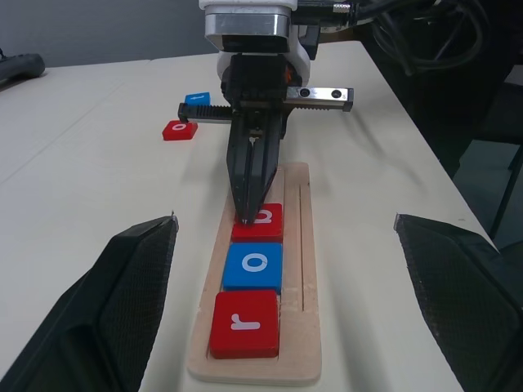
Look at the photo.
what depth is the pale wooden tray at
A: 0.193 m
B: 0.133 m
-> B
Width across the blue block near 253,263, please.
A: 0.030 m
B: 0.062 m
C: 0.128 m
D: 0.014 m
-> A
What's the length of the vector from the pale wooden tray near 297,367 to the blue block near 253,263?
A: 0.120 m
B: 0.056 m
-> B
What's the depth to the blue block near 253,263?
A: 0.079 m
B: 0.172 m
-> B
